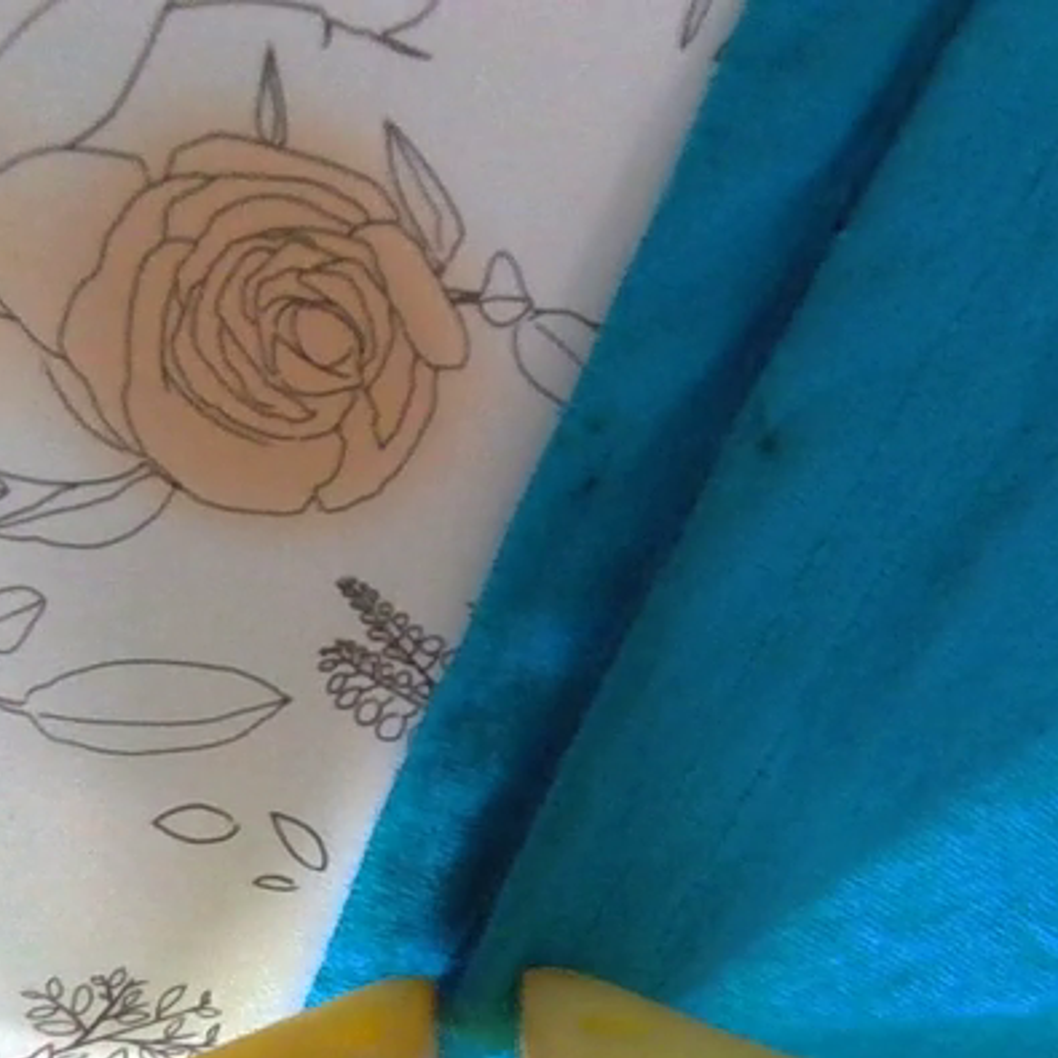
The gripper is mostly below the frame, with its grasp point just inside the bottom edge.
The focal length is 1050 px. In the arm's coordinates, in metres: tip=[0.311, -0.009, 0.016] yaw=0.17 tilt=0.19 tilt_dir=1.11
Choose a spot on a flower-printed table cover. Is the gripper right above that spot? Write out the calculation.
Flower-printed table cover: pixel (84, 368)
Going straight down, the gripper lands at: (479, 1026)
Error right in the image ≈ -0.028 m
Error up in the image ≈ 0.058 m
Image right, in the arm's axes = (cos(yaw), sin(yaw)) = (cos(0.17), sin(0.17)) = (0.986, 0.169)
Image up, in the arm's axes = (-sin(yaw), cos(yaw)) = (-0.169, 0.986)
Move = error right × image right + error up × image up = -0.028 × (0.986, 0.169) + 0.058 × (-0.169, 0.986) = (-0.037, 0.052) m
New position = tip + move = (0.311, -0.009) + (-0.037, 0.052) = (0.274, 0.043) m
Distance to move = √((-0.037)² + 0.052²) = 0.064 m
Lined up (within 0.02 m)? 0.064 ≥ 0.02, so no
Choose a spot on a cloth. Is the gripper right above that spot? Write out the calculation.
Cloth: pixel (898, 764)
Going straight down, the gripper lands at: (479, 1026)
Error right in the image ≈ 0.037 m
Error up in the image ≈ 0.024 m
Image right, in the arm's axes = (cos(yaw), sin(yaw)) = (cos(0.17), sin(0.17)) = (0.986, 0.169)
Image up, in the arm's axes = (-sin(yaw), cos(yaw)) = (-0.169, 0.986)
Move = error right × image right + error up × image up = 0.037 × (0.986, 0.169) + 0.024 × (-0.169, 0.986) = (0.032, 0.030) m
New position = tip + move = (0.311, -0.009) + (0.032, 0.030) = (0.343, 0.021) m
Distance to move = √(0.032² + 0.030²) = 0.044 m
Lined up (within 0.02 m)? 0.044 ≥ 0.02, so no
